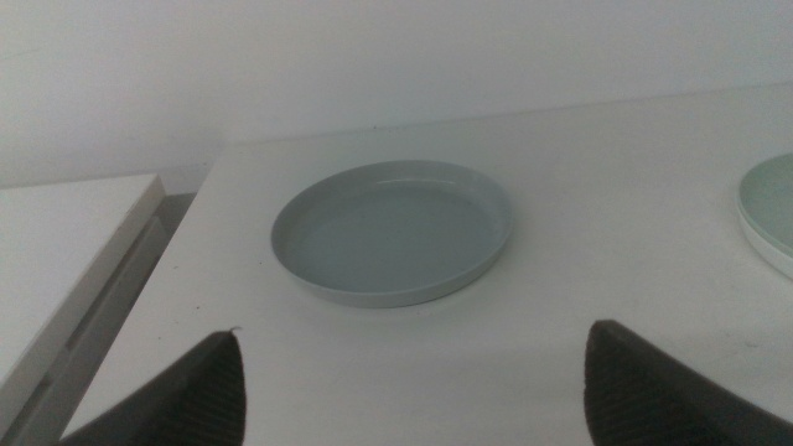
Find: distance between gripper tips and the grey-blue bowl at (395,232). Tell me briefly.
Right now, the grey-blue bowl at (395,232) is 31.8 centimeters from the gripper tips.
